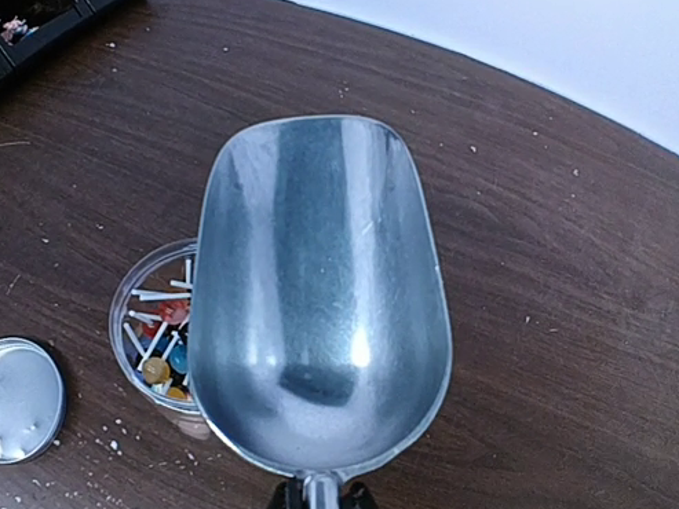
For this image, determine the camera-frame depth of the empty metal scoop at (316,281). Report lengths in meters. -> That's 0.124 meters.
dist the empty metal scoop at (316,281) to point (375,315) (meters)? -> My estimate is 0.018 meters.
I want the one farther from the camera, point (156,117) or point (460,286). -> I'd go with point (156,117).
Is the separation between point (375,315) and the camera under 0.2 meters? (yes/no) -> Yes.
